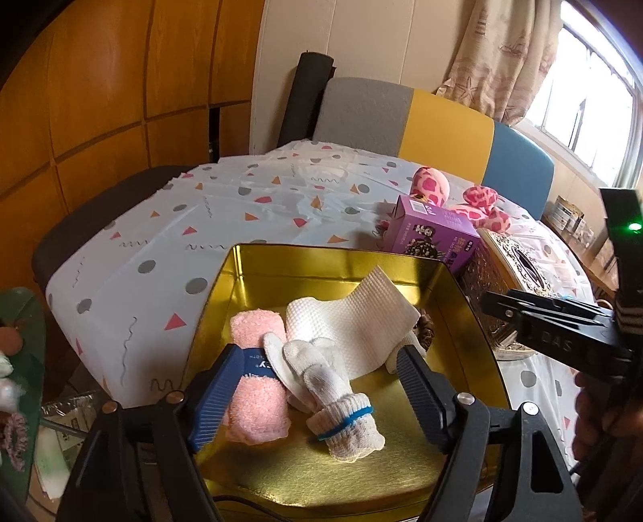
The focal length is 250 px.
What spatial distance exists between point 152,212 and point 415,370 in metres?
0.535

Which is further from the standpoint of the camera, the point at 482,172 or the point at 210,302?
the point at 482,172

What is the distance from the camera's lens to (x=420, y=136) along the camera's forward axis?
2.649 ft

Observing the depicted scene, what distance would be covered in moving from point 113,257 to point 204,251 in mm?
175

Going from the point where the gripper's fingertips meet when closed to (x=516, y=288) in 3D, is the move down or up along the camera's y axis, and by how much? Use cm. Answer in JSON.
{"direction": "up", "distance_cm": 2.6}

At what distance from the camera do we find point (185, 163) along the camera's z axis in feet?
2.907

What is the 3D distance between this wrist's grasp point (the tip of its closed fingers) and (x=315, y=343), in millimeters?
94

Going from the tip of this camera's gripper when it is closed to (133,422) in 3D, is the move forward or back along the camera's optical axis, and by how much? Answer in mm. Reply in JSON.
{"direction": "back", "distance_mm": 73}

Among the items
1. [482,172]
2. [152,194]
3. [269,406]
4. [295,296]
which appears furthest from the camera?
[482,172]

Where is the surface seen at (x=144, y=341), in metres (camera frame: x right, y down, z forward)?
(-0.193, 0.067, 0.217)

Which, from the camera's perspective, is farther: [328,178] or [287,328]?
[328,178]

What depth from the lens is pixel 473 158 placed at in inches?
30.35

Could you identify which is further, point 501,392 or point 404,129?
point 404,129

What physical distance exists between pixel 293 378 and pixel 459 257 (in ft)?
0.880

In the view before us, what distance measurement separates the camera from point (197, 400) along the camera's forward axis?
2.80 inches

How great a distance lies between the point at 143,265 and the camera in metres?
0.303

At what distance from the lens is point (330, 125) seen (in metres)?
0.903

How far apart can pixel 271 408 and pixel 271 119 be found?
58.41 inches

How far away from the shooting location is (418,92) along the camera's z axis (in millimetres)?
744

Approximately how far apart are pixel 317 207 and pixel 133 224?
37.2 cm

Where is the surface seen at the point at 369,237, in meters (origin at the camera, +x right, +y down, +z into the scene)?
(0.084, -0.072, 0.402)

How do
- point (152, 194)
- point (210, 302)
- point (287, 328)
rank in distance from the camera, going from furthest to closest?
point (152, 194)
point (287, 328)
point (210, 302)

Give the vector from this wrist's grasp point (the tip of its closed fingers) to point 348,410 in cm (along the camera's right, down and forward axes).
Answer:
(2.1, 5.5, 2.4)

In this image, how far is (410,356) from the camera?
0.102 meters

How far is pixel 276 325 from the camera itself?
0.220 m

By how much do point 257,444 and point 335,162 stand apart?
2.277 feet

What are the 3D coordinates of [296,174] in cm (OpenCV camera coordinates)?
(-5.4, -25.7, 55.6)
